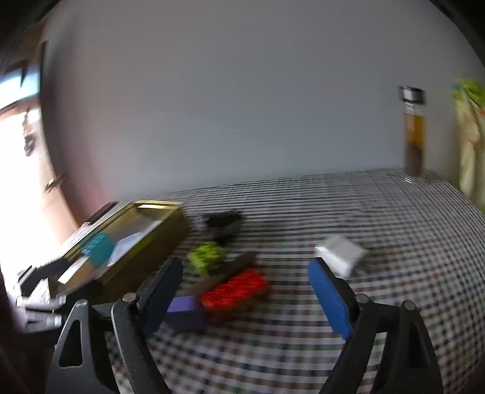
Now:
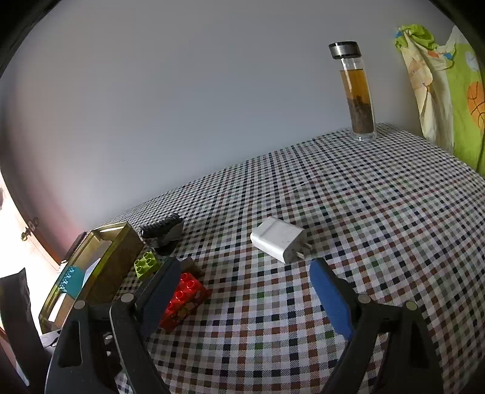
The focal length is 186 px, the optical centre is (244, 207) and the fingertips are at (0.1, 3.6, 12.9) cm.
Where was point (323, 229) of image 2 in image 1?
[376, 254]
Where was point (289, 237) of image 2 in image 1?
[353, 255]
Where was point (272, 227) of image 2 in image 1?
[337, 242]
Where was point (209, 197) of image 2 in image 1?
[265, 202]
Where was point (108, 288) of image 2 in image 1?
[145, 267]
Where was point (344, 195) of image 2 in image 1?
[394, 229]
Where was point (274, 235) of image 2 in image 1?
[340, 250]
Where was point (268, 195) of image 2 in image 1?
[327, 213]
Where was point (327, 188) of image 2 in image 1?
[380, 220]
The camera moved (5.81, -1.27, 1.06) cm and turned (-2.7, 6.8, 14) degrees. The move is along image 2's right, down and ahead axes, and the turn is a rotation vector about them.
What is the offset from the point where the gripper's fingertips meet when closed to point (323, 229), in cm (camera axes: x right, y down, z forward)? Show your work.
In image 1: (376, 254)
Lens distortion: too large to triangulate
Depth ≈ 18.0 cm
Right of the camera ≈ 8.2 cm
Down from the camera ≈ 2.3 cm
From the fingertips = (right, down, depth) - fingertips = (8.2, 2.3, 18.0) - (0.1, 3.6, 12.9) = (8.1, -1.3, 5.1) cm
Would closing now pinch that exact spot? no
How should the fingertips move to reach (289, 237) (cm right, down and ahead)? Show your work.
In image 1: (353, 255)
Lens distortion: too large to triangulate
Depth ≈ 16.4 cm
Right of the camera = (x - centre x) × depth / focal length = (289 - 244) × 16.4 / 186 = 4.0 cm
Down from the camera = (y - centre y) × depth / focal length = (237 - 207) × 16.4 / 186 = 2.6 cm
From the fingertips = (right, down, depth) - fingertips = (4.0, 2.6, 16.4) - (0.1, 3.6, 12.9) = (3.9, -1.0, 3.5) cm
Would closing now pinch that exact spot? no
